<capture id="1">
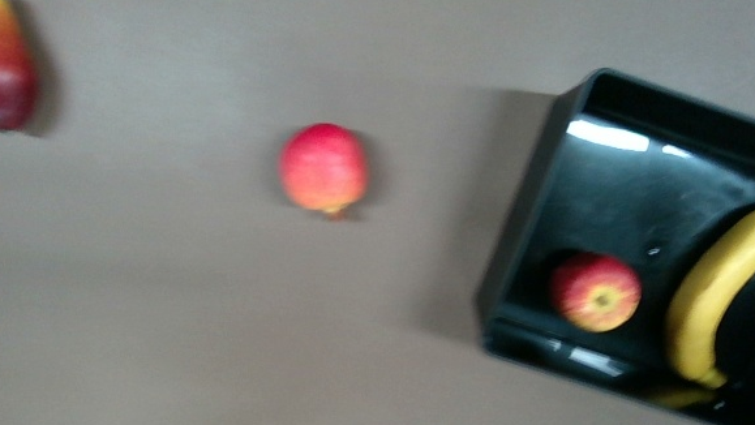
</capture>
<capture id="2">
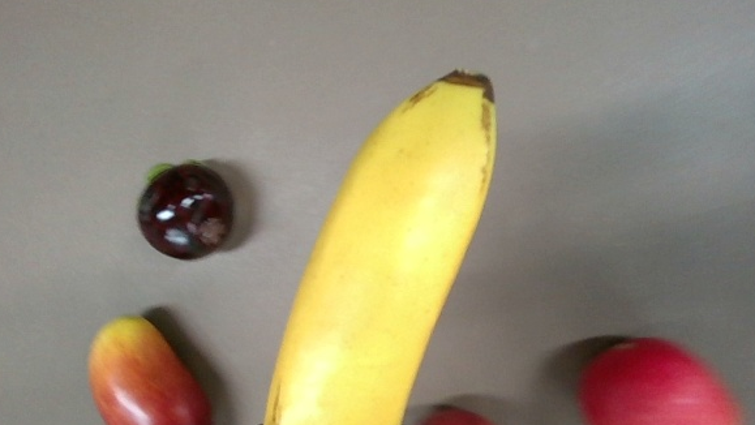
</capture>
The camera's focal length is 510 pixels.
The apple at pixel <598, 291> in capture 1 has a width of 0.075 meters.
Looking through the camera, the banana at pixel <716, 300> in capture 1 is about 0.468 meters away.
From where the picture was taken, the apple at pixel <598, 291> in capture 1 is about 0.445 meters away.
